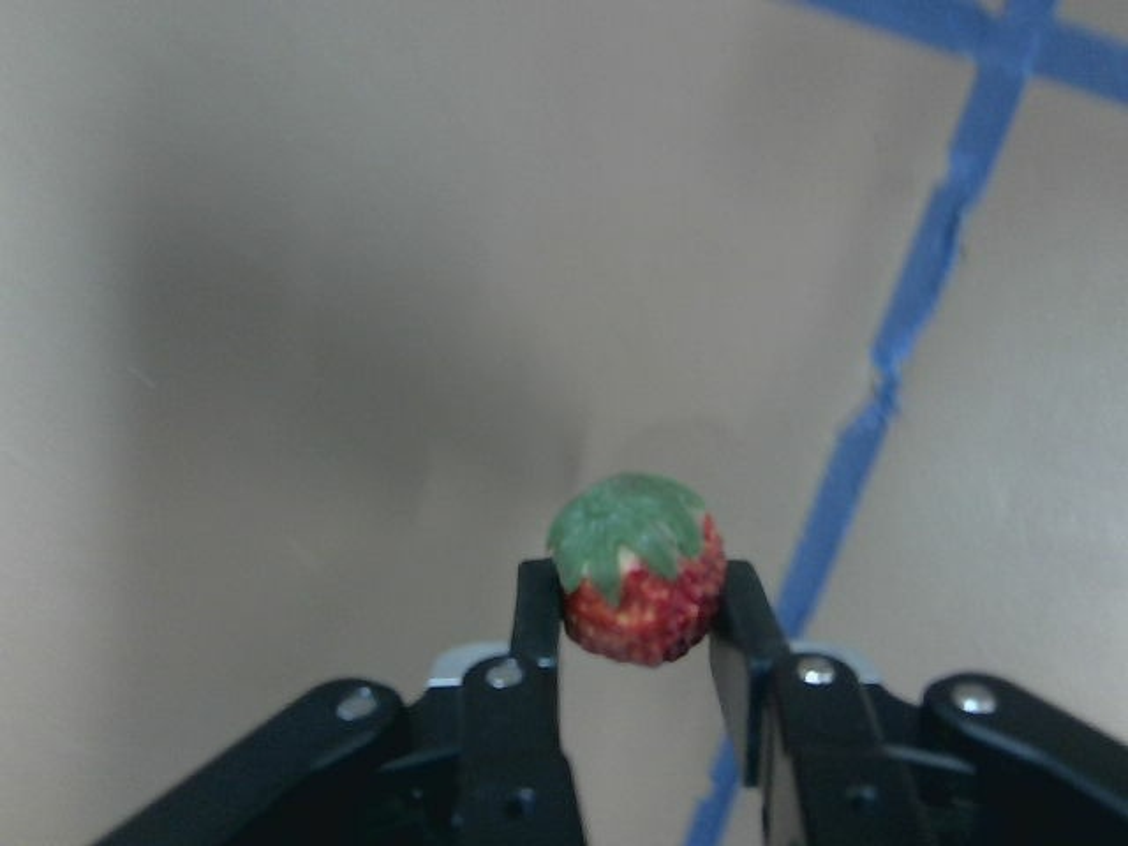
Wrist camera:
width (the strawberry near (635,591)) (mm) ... 29
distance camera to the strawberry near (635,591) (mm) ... 137
